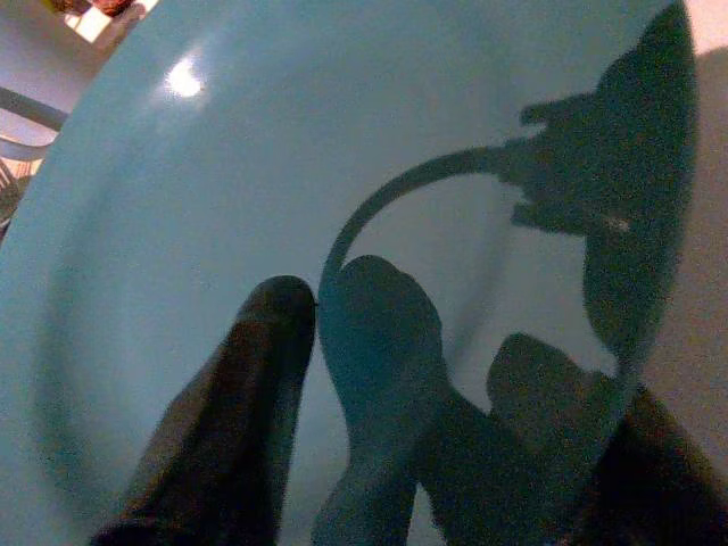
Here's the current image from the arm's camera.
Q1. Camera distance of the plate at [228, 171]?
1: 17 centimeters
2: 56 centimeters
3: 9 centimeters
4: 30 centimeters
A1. 1

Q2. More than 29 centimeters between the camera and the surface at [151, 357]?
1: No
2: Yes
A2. 1

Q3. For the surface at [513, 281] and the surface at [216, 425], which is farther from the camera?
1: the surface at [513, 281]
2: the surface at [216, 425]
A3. 1

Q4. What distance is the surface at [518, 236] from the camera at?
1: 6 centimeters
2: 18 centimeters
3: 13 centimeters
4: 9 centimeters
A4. 4

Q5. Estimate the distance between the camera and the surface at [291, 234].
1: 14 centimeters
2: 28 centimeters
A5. 1

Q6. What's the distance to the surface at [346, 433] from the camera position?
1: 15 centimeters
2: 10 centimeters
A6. 2

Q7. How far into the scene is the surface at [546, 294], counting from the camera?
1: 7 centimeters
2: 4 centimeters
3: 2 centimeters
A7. 1

